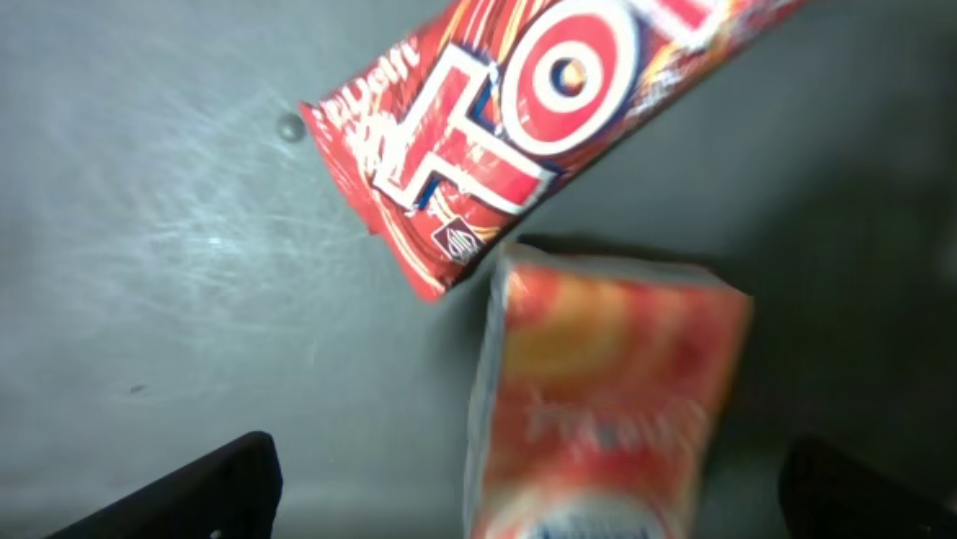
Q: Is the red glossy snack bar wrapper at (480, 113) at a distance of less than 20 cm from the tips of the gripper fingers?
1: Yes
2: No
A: 1: Yes
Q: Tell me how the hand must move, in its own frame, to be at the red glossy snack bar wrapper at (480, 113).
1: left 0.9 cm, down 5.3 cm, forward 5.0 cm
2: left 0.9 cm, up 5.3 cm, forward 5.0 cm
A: 2: left 0.9 cm, up 5.3 cm, forward 5.0 cm
